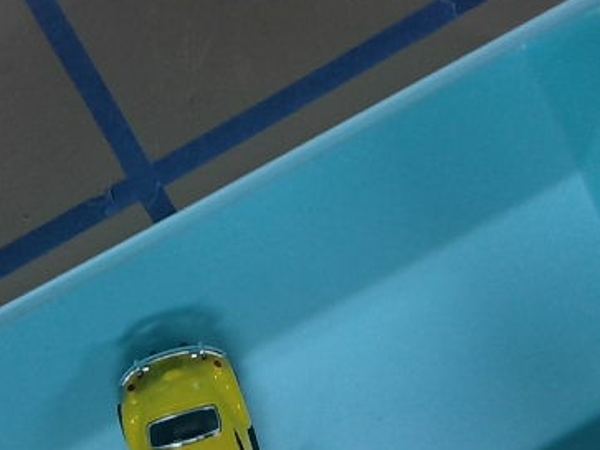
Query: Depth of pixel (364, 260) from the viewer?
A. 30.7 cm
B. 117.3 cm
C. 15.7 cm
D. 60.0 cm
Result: A.
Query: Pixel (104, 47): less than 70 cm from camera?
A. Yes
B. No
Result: A.
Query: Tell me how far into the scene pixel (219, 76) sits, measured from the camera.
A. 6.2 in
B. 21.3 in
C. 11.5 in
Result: C.
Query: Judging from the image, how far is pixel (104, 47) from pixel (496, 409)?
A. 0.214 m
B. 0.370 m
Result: A.
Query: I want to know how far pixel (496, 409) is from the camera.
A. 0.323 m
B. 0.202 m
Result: A.
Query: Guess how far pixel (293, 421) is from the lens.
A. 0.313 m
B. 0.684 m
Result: A.
